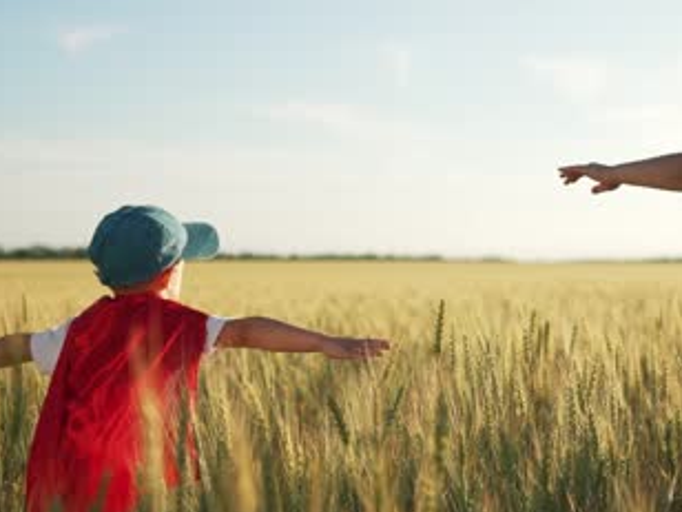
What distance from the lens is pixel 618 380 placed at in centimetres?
291

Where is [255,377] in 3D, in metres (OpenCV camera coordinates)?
(-0.30, 0.44, 3.86)

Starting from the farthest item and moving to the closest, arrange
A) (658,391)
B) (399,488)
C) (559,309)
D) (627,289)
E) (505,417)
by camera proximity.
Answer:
(627,289)
(559,309)
(658,391)
(505,417)
(399,488)

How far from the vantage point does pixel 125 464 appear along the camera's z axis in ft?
7.05

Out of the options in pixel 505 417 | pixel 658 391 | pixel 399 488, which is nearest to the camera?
pixel 399 488

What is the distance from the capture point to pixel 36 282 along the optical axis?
1867 cm

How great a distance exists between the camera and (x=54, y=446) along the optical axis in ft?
7.22

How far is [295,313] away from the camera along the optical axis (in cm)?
820

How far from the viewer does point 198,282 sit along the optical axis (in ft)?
61.5

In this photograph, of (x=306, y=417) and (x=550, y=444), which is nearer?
(x=550, y=444)

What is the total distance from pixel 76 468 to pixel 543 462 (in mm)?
959

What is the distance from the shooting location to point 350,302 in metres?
8.98

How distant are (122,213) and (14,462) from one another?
84 cm

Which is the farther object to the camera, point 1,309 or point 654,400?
point 1,309

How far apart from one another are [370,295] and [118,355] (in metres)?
8.42

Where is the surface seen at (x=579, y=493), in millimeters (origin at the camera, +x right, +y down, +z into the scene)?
(504, 499, 2150)

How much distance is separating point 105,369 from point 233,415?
1.26ft

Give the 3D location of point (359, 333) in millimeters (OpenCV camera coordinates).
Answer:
(124, 446, 6023)

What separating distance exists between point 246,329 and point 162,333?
0.17 metres

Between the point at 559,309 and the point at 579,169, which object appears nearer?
the point at 579,169

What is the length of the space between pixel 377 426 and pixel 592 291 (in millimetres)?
10776

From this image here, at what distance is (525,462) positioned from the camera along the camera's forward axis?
83.8 inches

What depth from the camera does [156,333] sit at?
224 cm
